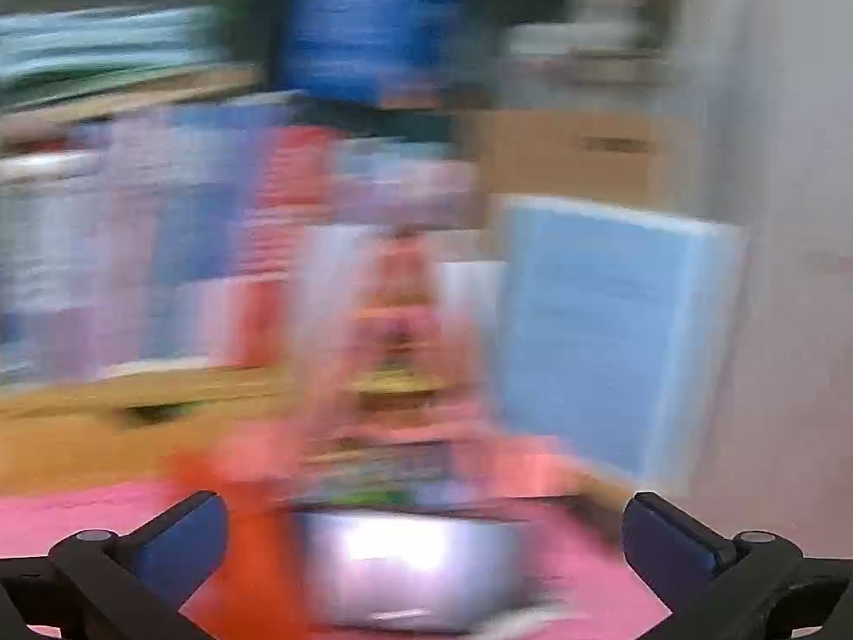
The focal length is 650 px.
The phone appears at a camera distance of 36 centimeters.
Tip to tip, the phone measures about 13 centimeters.
